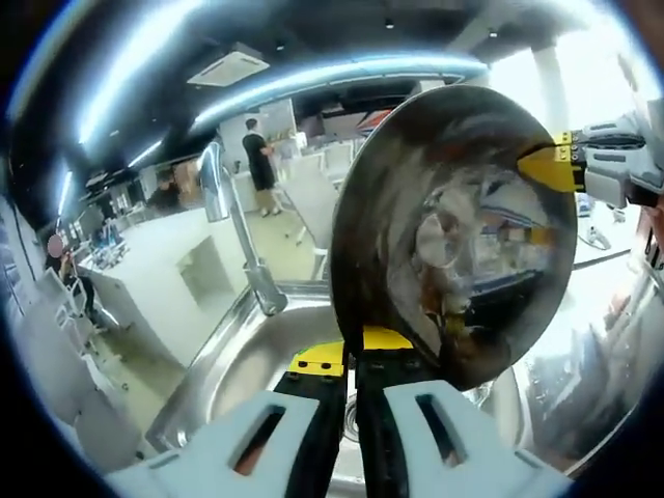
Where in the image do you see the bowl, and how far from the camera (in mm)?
(453, 232), 126 mm

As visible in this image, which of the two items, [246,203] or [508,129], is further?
[246,203]

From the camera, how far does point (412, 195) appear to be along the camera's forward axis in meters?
0.116

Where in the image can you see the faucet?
(263, 285)

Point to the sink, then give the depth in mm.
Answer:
(244, 358), 315 mm

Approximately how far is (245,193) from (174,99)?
2268 mm

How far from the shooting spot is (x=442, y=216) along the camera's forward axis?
0.409 feet

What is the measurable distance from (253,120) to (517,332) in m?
3.953

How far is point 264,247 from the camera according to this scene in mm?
2533

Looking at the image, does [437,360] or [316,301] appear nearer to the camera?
[437,360]

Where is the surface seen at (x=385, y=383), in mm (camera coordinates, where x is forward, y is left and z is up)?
(64, -16, -51)

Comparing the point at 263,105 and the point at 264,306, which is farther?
the point at 263,105

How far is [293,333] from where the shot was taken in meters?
0.395

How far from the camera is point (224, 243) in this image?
1.558 metres

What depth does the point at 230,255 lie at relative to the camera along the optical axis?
1.620 meters

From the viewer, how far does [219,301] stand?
1.447 m

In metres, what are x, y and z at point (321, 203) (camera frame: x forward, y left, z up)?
(1.194, 0.100, 0.189)

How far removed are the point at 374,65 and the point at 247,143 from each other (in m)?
2.788

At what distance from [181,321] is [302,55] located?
3.693 metres

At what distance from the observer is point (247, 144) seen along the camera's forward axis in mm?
2962
